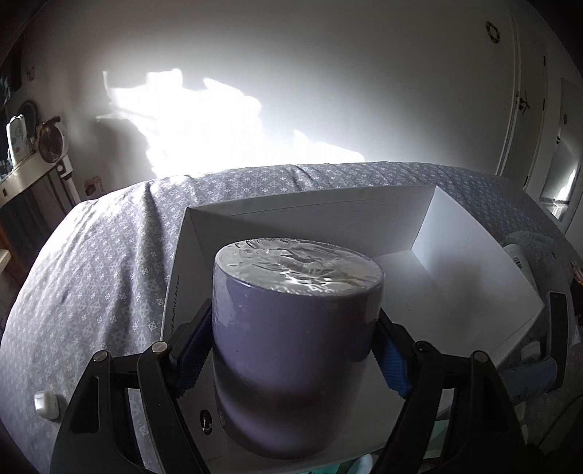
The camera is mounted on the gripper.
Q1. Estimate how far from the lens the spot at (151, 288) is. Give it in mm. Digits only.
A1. 241

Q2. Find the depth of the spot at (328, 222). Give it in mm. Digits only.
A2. 232

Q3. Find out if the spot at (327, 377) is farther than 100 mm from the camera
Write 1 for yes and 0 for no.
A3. 0

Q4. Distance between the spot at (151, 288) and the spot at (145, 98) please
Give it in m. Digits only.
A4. 1.033

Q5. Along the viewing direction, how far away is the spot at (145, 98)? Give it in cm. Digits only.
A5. 72.9

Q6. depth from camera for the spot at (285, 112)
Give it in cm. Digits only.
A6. 90.0

